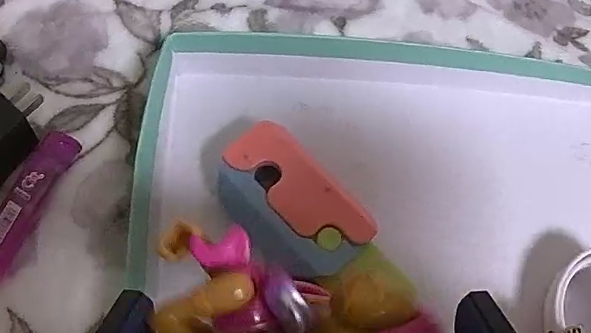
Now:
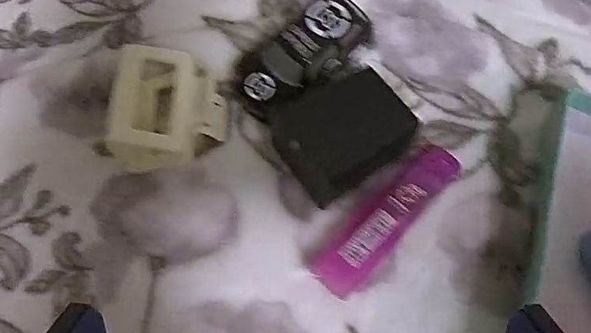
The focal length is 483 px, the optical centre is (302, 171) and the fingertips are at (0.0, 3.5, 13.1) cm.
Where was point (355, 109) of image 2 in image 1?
out of view
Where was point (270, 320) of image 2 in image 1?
out of view
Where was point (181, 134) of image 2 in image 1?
out of view
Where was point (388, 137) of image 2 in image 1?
out of view
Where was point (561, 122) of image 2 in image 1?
[167, 70]
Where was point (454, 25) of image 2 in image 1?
[83, 16]
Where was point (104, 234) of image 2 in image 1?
out of view
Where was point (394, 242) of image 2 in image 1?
[30, 227]
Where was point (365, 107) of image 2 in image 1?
out of view
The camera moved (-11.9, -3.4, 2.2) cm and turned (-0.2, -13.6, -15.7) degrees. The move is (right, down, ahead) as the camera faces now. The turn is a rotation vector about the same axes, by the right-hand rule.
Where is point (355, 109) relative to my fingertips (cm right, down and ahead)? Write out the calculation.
Same point in image 1: out of view, so can't triangulate
Estimated depth: about 20.0 cm
Right of the camera = (x - centre x) * depth / focal length = (355 - 302) * 20.0 / 483 = 2.2 cm
Down from the camera = (y - centre y) * depth / focal length = (109 - 171) * 20.0 / 483 = -2.6 cm
From the fingertips = (right, down, depth) - fingertips = (2.2, -2.6, 20.0) - (0.0, 3.5, 13.1) = (2.2, -6.1, 6.9) cm
Would the fingertips close on that exact spot? no
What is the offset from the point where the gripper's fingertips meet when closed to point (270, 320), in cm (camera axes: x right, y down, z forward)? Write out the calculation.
Same point in image 1: out of view, so can't triangulate
Estimated depth: about 19.0 cm
Right of the camera: about -1.3 cm
Down from the camera: about 6.1 cm
From the fingertips = (right, down, depth) - fingertips = (-1.3, 6.1, 19.0) - (0.0, 3.5, 13.1) = (-1.3, 2.6, 5.9) cm
Would the fingertips close on that exact spot? no
